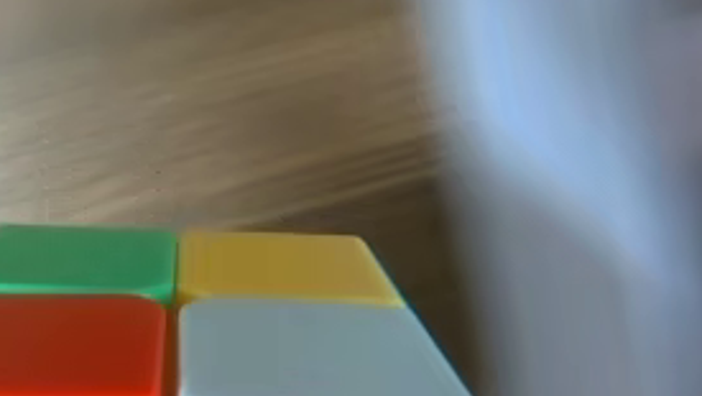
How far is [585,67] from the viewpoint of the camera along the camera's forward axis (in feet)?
0.71

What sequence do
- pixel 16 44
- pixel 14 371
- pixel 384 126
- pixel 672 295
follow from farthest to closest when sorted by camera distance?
pixel 672 295 → pixel 384 126 → pixel 16 44 → pixel 14 371

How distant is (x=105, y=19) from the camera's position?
0.628ft

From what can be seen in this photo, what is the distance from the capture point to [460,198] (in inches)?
8.53

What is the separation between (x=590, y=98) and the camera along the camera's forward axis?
21.8cm

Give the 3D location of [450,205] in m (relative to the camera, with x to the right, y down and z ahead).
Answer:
(0.023, 0.002, 0.217)

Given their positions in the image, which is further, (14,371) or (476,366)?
(476,366)

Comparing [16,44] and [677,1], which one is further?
[677,1]

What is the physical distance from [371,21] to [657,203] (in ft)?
0.28

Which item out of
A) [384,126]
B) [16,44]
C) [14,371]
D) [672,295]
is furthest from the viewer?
[672,295]

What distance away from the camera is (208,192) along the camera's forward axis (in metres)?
0.20

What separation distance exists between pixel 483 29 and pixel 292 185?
0.06m

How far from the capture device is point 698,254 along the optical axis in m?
0.23

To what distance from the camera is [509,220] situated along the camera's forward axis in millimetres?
220

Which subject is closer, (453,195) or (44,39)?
(44,39)

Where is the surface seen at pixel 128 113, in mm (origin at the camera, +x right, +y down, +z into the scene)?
(-54, -21, 196)

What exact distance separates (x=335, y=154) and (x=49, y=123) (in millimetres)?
70

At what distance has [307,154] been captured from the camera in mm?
207

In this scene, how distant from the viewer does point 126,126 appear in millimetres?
197

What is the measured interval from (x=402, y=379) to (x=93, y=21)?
144 millimetres

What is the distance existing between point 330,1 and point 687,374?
0.446 ft

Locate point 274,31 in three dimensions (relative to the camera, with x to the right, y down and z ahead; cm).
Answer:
(-1.9, -3.9, 20.0)

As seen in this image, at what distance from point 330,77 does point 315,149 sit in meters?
0.02
